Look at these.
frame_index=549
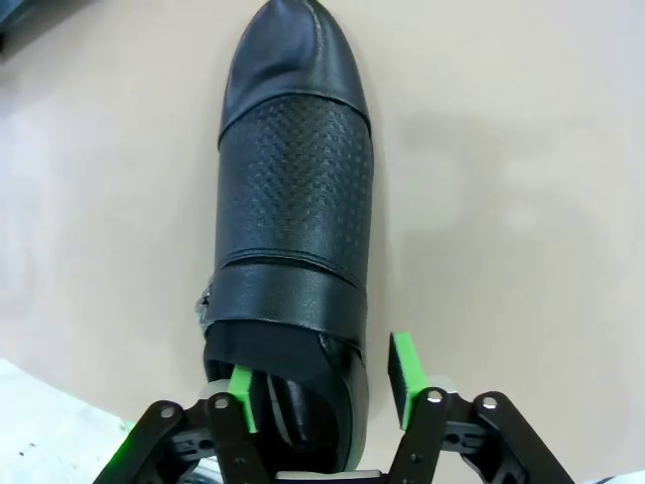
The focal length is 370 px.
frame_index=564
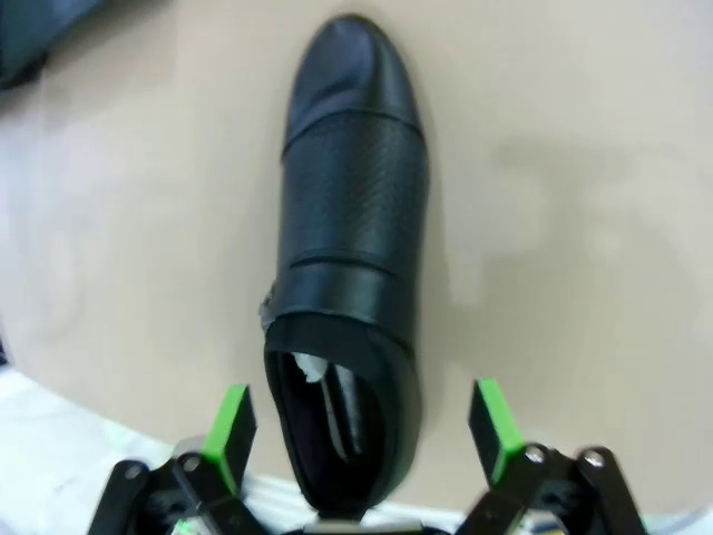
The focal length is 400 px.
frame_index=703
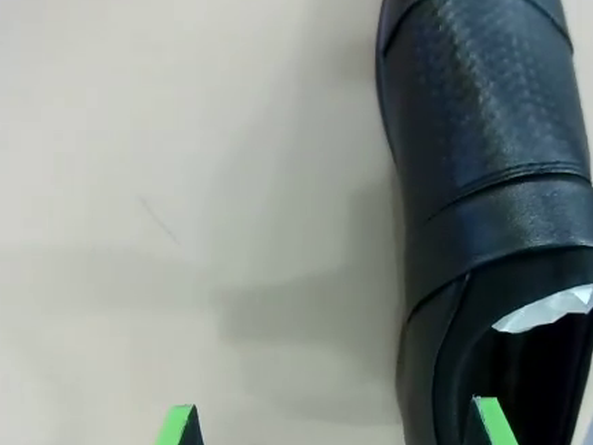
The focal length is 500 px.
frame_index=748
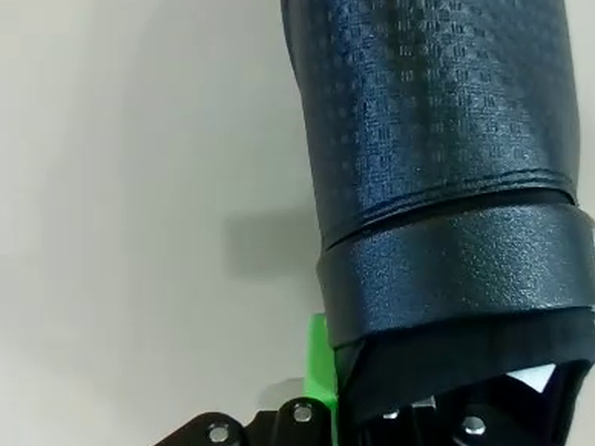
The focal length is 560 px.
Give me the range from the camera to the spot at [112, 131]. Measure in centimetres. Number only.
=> 22.8
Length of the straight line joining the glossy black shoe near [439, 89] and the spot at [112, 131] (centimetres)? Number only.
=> 16.7
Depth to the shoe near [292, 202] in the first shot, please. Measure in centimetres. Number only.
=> 14.8
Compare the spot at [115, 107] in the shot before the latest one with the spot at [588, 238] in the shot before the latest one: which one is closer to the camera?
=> spot at [588, 238] in the shot before the latest one
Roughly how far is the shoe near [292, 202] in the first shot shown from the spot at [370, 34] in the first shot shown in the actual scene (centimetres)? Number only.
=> 11.4
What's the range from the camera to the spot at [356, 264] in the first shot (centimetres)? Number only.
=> 15.2
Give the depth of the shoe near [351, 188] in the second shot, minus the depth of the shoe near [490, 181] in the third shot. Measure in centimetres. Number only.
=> 4.2
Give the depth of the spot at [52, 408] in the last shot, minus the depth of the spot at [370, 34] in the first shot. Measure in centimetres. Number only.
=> 9.9
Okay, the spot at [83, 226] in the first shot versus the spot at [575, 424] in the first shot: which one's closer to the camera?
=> spot at [575, 424] in the first shot
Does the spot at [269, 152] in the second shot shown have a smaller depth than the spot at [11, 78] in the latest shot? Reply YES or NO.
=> NO
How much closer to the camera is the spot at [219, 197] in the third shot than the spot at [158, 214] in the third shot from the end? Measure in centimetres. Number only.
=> 8.5
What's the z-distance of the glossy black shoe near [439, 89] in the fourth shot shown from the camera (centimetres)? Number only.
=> 10.1
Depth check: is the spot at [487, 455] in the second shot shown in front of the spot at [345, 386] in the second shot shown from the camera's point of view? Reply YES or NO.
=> YES
